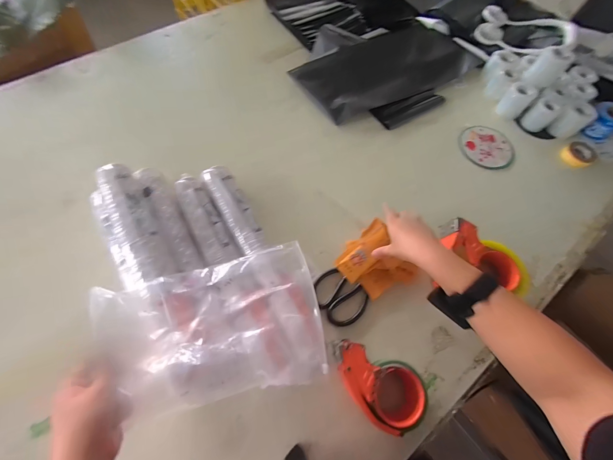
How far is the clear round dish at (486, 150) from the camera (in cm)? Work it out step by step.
Opposite edges: (459, 147), (513, 147)
True size ≈ 13.9 cm
Size in the image = 513 − 459 = 54 px
Focal length ≈ 270 px
Depth = focal length × true size / size in the image = 270 × 13.9 / 54 = 69.5 cm
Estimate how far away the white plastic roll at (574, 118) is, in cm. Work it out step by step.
Opposite edges: (552, 136), (592, 105)
True size ≈ 13.1 cm
Size in the image = √((592 − 552)² + (136 − 105)²) = 51 px
Depth = focal length × true size / size in the image = 270 × 13.1 / 51 = 69.4 cm
